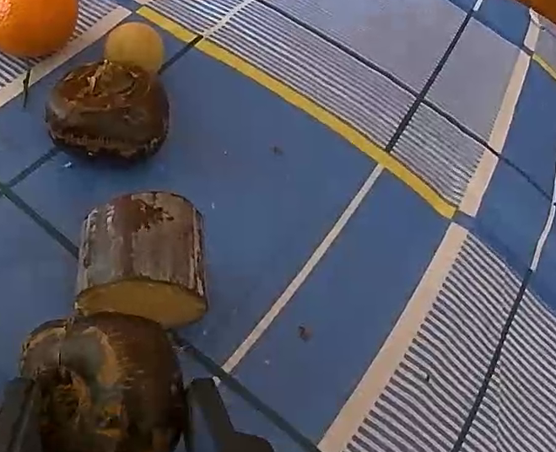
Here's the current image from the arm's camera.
[request] From the camera's point of view, which is nearer: the surface at (481, 35) or the surface at (465, 407)?
a) the surface at (465, 407) b) the surface at (481, 35)
[reply] a) the surface at (465, 407)
[request] Range to the surface at (292, 401)?
a) 0.149 m b) 0.078 m
[reply] a) 0.149 m
[request] What's the as-the-crow-flies distance from the surface at (465, 407) to the surface at (234, 255)?
a) 0.096 m b) 0.051 m c) 0.027 m
[reply] a) 0.096 m
[request] Please report the distance between the lens and the surface at (267, 341).
a) 0.157 m b) 0.312 m
[reply] a) 0.157 m
[request] What distance separates the surface at (481, 35) from the surface at (292, 401)?
a) 0.122 m b) 0.241 m
[reply] b) 0.241 m
[request] Estimate the distance from the camera to the surface at (92, 170).
a) 0.172 m b) 0.092 m c) 0.049 m
[reply] a) 0.172 m
[request] Where along the depth axis is the surface at (224, 314), counting from the camera?
a) 0.108 m b) 0.073 m c) 0.158 m
[reply] c) 0.158 m
